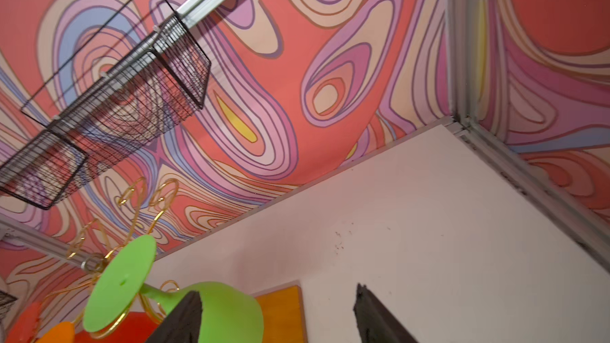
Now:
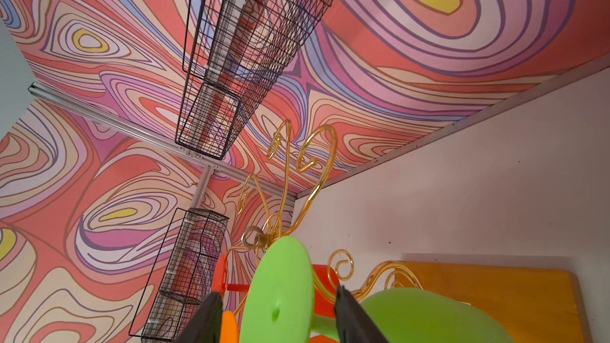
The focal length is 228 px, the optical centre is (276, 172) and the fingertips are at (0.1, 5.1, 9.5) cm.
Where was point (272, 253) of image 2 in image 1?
[128, 249]
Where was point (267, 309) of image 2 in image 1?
[116, 281]
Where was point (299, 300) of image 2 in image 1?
[142, 270]
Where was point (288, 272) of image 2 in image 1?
[139, 256]
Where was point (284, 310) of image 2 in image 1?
[130, 279]
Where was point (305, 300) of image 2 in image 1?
[145, 269]
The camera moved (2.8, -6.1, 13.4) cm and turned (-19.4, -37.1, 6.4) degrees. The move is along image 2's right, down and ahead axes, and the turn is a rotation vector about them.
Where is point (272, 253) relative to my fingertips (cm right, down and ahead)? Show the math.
In image 1: (128, 249)
Lens distortion: small
With the camera's turn undone = (128, 249) rotated by (19.4, 37.1, -6.4) degrees = (299, 167)
Parallax in y = 167 - 253 = -86 px
Pixels from centre = 167 - 172 = -5 px
Depth = (focal length · move down - pixels from centre · move ahead) / parallax = (228 · (-6.1) - (-5) · 13.4) / (-86) = (-1390.8 - (-67)) / (-86) = -1323.8 / (-86) = 15.4 cm
Right of the camera ≈ -0.2 cm
Down from the camera ≈ 5.1 cm
Offset = (right, down, depth) - fingertips = (-0.2, 5.1, 15.4) - (0.1, 5.1, 9.5) = (-0.3, 0.0, 5.9) cm
Between the fingers? no
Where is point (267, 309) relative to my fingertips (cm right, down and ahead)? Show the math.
In image 1: (116, 281)
Lens distortion: small
With the camera's turn undone = (116, 281) rotated by (19.4, 37.1, -6.4) degrees = (296, 190)
Parallax in y = 190 - 309 = -119 px
Pixels from centre = 190 - 172 = 18 px
Depth = (focal length · move down - pixels from centre · move ahead) / parallax = (228 · (-6.1) - 18 · 13.4) / (-119) = (-1390.8 - 241.2) / (-119) = -1632 / (-119) = 13.7 cm
Right of the camera ≈ -0.5 cm
Down from the camera ≈ 7.7 cm
Offset = (right, down, depth) - fingertips = (-0.5, 7.7, 13.7) - (0.1, 5.1, 9.5) = (-0.6, 2.6, 4.2) cm
Between the fingers? no
